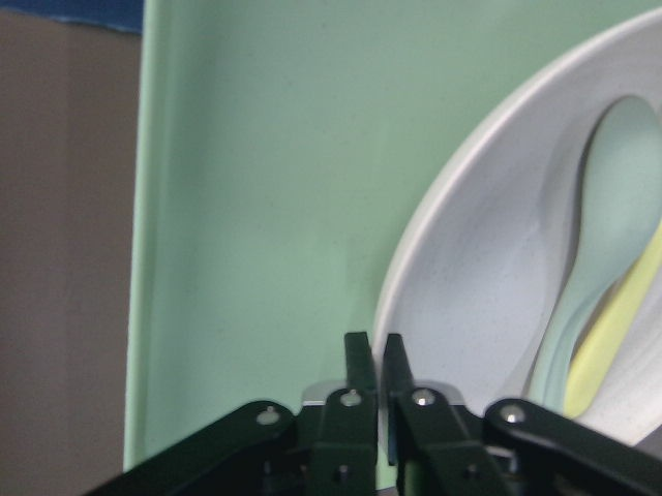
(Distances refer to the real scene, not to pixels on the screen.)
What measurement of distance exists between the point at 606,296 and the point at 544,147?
93mm

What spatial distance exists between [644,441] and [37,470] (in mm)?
297

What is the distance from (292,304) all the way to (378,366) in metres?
0.040

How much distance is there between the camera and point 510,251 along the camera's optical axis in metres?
0.197

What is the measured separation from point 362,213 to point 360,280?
26 mm

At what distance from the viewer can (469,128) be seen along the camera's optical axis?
0.176 m

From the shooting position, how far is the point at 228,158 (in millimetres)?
148

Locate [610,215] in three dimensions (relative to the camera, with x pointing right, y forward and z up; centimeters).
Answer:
(11.4, 20.3, 1.3)

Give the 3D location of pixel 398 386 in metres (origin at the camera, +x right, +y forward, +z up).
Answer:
(0.015, 0.122, -0.036)

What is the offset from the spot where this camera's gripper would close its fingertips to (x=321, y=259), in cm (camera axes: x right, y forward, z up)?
(-1.8, 1.6, 3.4)

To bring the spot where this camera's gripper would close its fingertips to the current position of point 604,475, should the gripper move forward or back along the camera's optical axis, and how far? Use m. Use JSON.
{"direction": "back", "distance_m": 0.073}

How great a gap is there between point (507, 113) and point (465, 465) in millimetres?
122

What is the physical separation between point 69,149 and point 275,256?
0.069 metres

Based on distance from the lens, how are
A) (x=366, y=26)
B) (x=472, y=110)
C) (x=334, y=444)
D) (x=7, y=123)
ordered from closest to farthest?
(x=334, y=444) < (x=7, y=123) < (x=366, y=26) < (x=472, y=110)

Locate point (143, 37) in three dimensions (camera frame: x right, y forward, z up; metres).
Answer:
(-0.052, 0.127, 0.055)

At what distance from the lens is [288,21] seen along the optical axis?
0.140 meters

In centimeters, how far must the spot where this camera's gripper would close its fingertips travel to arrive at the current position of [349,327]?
3.2

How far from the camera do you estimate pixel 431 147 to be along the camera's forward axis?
17.4cm

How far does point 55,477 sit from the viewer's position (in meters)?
0.165

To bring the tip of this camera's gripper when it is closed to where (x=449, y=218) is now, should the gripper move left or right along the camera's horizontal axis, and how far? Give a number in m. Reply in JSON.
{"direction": "right", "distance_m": 0.029}

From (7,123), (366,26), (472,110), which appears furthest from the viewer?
(472,110)

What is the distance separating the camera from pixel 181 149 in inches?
5.60

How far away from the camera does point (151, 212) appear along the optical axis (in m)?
0.145

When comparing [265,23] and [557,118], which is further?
[557,118]

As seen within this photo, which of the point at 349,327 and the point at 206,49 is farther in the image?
the point at 349,327

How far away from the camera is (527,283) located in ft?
0.684
